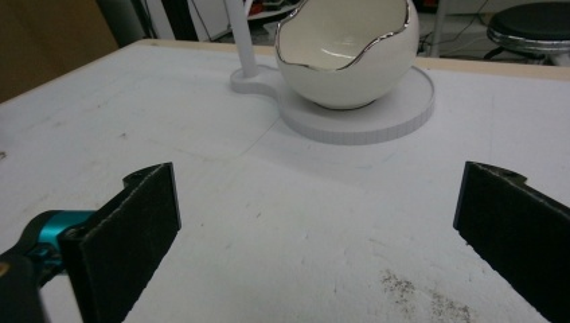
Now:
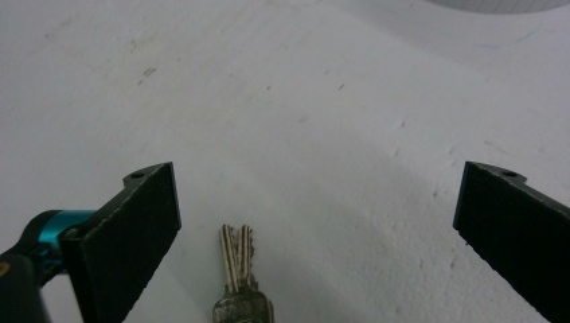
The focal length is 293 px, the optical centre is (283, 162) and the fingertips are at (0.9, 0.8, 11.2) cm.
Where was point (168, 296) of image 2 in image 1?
out of view
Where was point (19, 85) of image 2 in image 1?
out of view
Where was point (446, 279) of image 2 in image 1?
out of view
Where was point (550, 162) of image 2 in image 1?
[419, 247]
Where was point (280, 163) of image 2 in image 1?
[209, 286]
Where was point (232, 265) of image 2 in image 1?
out of view
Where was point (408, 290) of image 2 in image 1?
out of view
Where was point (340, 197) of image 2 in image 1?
[258, 307]
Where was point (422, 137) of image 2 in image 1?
[322, 245]
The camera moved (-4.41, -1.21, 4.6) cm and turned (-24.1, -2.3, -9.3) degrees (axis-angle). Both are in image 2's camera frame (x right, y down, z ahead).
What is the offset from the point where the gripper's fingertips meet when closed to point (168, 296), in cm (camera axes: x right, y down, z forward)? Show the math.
Same point in image 1: out of view, so can't triangulate
Depth by eye ≈ 13.4 cm
Right of the camera = (x - centre x) · depth / focal length = (168 - 283) · 13.4 / 293 = -5.3 cm
Down from the camera = (y - centre y) · depth / focal length = (296 - 162) · 13.4 / 293 = 6.1 cm
From the fingertips = (right, down, depth) - fingertips = (-5.3, 6.1, 13.4) - (0.9, 0.8, 11.2) = (-6.2, 5.3, 2.2) cm
Between the fingers? no
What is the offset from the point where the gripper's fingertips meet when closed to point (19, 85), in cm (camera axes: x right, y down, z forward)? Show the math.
Same point in image 1: out of view, so can't triangulate
Depth by eye ≈ 20.1 cm
Right of the camera ≈ -18.3 cm
Down from the camera ≈ -5.3 cm
From the fingertips = (right, down, depth) - fingertips = (-18.3, -5.3, 20.1) - (0.9, 0.8, 11.2) = (-19.2, -6.1, 8.9) cm
Between the fingers? no
